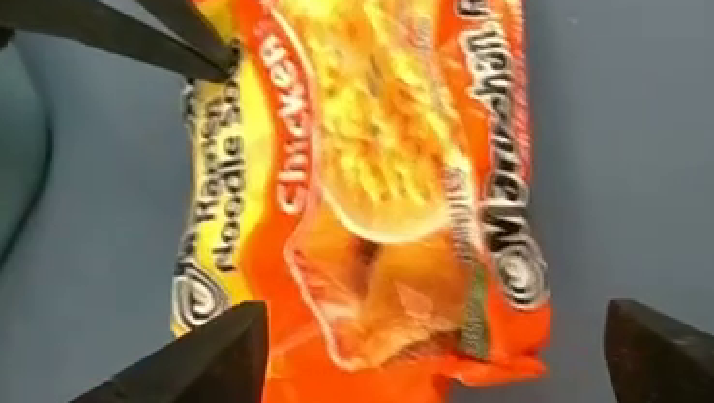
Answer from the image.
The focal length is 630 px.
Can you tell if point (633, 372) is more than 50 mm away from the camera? Yes
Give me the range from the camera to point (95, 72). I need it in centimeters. Point (95, 72) sits about 29.6 cm away.
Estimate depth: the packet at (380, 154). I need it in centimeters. 13.5 cm or so.
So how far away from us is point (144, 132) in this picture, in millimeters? Maybe 262 mm.
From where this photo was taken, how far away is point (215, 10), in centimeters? It's roughly 18.5 cm from the lens.
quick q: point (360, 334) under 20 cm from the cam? Yes
